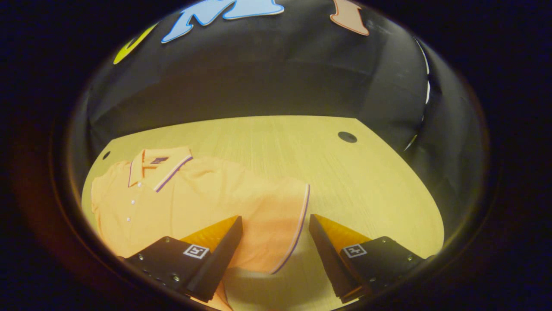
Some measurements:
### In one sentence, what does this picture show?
A fisheye view shows a gripper's two fingers reaching over a light orange polo shirt laid out on a pale table.

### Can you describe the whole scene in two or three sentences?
A light orange collared shirt with dark trim lies on a pale yellowish tabletop, with a pair of gripper fingers in front of it. Behind the table hangs a dark backdrop with large colorful letters near the top. The round fisheye view is surrounded by darkness.

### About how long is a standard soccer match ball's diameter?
A standard size 5 soccer ball is about 22 centimeters across.

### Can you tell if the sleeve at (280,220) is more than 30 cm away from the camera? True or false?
False.

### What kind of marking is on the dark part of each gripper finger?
A black-and-white square marker

